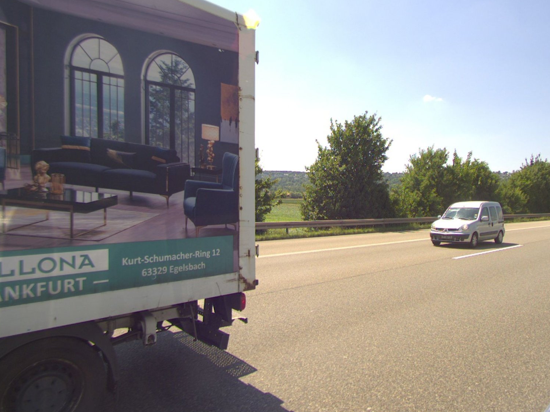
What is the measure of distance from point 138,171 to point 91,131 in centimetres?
37

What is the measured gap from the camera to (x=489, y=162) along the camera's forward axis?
41453 mm

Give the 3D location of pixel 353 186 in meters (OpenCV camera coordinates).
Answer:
(5.27, -1.25, 24.17)

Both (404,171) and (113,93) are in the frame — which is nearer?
(113,93)

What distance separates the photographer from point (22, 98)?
81.3 inches

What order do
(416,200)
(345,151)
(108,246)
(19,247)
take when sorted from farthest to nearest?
(416,200) > (345,151) > (108,246) > (19,247)

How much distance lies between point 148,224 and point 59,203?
1.78 feet

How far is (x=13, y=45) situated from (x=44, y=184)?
2.44 ft

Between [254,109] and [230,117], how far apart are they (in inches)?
10.1

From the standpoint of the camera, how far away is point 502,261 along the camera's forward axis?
9.93 metres

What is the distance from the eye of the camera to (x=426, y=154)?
3593cm

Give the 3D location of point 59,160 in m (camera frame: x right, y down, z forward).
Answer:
(-1.26, -0.26, 2.18)

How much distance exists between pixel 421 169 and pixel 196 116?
3406cm

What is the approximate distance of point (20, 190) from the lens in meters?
2.05

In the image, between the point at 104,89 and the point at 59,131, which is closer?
the point at 59,131

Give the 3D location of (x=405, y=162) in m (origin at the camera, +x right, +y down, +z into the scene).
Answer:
(13.06, -4.16, 36.19)

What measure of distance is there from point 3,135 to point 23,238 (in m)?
0.55

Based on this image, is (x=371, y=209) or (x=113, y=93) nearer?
(x=113, y=93)

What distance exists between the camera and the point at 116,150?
7.81 feet

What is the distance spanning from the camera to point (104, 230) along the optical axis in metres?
2.34

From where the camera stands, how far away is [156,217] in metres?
2.56

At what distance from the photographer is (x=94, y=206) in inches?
91.4

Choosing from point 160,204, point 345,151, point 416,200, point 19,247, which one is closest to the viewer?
point 19,247
